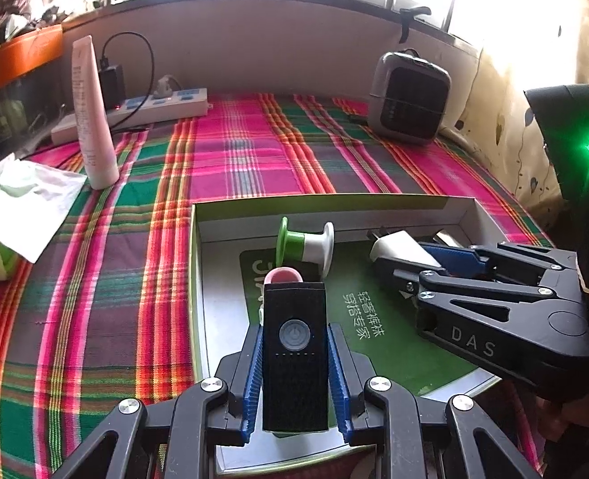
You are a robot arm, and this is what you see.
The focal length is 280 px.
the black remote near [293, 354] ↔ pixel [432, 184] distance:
11.0 in
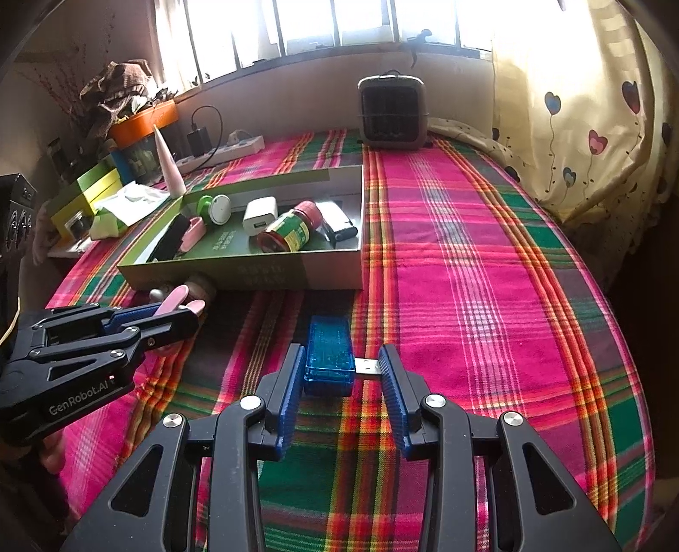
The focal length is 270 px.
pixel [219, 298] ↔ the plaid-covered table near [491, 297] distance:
8.1 in
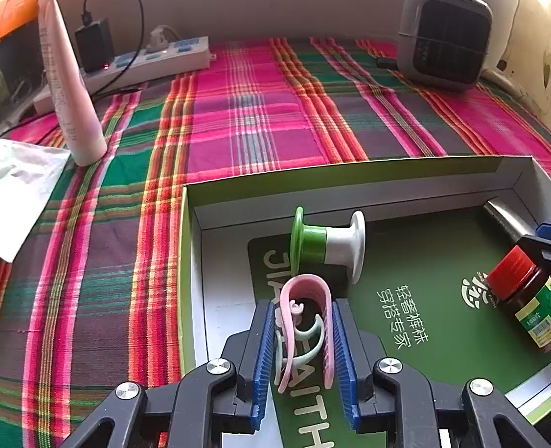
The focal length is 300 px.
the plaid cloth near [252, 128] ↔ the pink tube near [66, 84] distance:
6.0 in
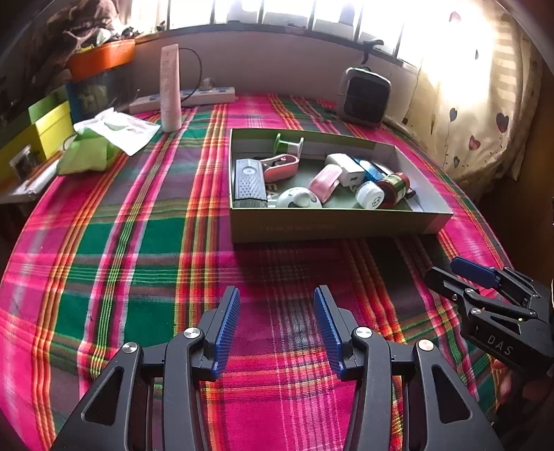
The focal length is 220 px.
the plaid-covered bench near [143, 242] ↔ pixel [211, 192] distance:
3.2 in
